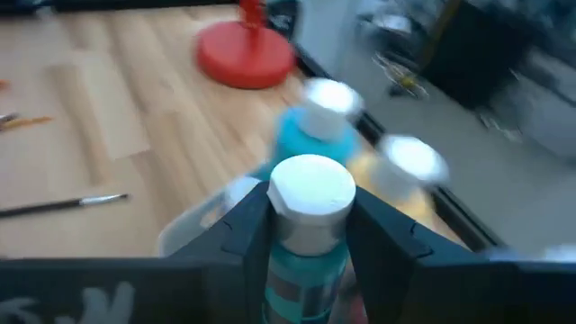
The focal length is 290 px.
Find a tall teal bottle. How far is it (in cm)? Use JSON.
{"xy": [317, 131], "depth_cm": 15.8}
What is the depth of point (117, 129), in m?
0.318
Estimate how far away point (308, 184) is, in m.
0.091
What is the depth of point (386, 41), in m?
2.582
